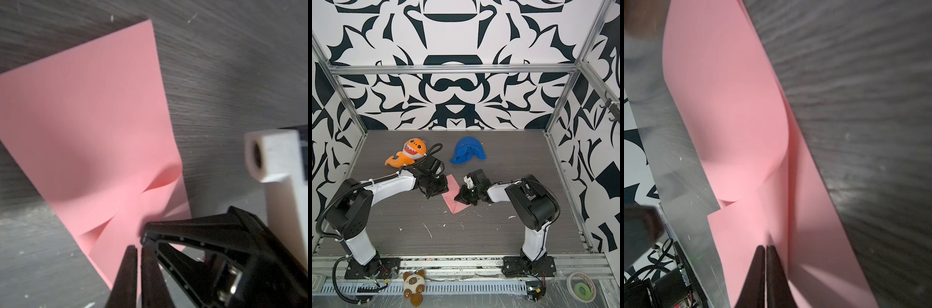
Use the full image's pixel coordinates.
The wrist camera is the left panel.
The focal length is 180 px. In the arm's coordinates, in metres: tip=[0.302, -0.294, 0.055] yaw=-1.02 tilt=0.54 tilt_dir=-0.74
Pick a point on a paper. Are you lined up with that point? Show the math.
Paper: pixel (69, 111)
Where the gripper would land: (104, 211)
Gap right in the picture: about -0.017 m
Gap up in the picture: about 0.067 m
Picture right, in the arm's axes = (cos(yaw), sin(yaw)) = (cos(-1.02), sin(-1.02)) = (0.523, -0.852)
Picture up, in the arm's axes = (-sin(yaw), cos(yaw)) = (0.852, 0.523)
Move = gap right * picture right + gap up * picture up = -0.017 * (0.523, -0.852) + 0.067 * (0.852, 0.523) = (0.048, 0.050) m
New position = tip + move = (0.302, -0.294) + (0.048, 0.050) = (0.350, -0.244) m
Distance to move = sqrt(0.048^2 + 0.050^2) = 0.069 m
Lined up (within 0.02 m)? 0.069 >= 0.02, so no
